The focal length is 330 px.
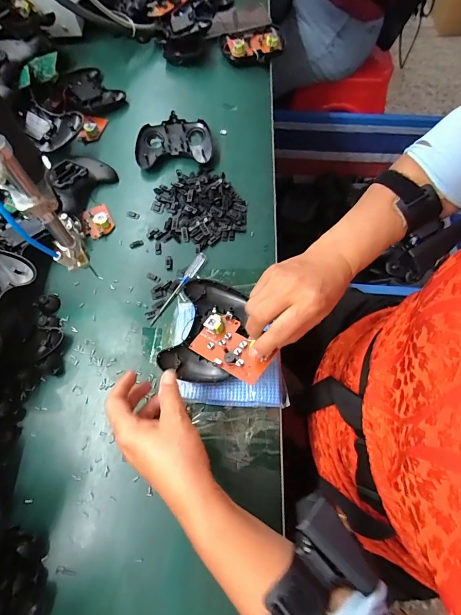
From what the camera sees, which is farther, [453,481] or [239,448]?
[239,448]

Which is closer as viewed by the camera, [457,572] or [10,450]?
[457,572]

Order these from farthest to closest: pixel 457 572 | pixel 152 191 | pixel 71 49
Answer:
1. pixel 71 49
2. pixel 152 191
3. pixel 457 572

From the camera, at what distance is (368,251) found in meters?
0.347

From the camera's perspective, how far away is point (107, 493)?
0.357 m

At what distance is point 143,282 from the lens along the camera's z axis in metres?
0.455

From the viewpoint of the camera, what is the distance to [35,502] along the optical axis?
35.8 centimetres

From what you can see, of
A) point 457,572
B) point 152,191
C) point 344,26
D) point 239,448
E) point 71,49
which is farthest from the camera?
point 344,26

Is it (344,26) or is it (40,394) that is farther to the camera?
(344,26)

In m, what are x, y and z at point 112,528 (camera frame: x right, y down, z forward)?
(-0.122, 0.228, 0.346)

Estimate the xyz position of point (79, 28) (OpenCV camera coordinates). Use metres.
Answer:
(-0.293, -0.540, 0.647)

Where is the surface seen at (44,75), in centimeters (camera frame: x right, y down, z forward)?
(-31.7, -39.5, 56.9)

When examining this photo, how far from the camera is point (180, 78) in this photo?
0.631 m

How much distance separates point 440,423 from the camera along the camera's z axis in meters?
0.212

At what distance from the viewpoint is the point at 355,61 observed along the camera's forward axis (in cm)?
99.3

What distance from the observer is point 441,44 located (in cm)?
206.6

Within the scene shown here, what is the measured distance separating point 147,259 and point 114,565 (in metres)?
0.353

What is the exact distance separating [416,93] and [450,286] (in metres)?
2.044

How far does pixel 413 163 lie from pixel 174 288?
30.8 cm

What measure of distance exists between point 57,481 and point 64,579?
90 millimetres

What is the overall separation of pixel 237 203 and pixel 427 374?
355 millimetres

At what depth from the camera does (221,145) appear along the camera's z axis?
1.812 feet

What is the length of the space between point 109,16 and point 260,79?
0.945 feet
